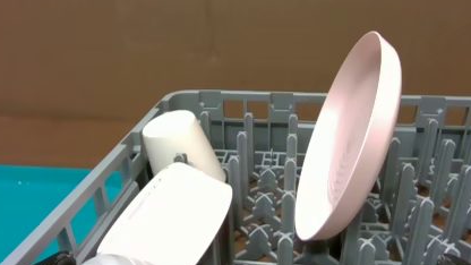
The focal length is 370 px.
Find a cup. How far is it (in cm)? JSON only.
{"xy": [182, 145], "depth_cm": 36.9}
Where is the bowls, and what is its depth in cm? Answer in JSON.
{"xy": [172, 218], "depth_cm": 25.8}
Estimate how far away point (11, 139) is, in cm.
61.2
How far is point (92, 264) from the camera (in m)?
0.175
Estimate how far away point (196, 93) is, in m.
0.496
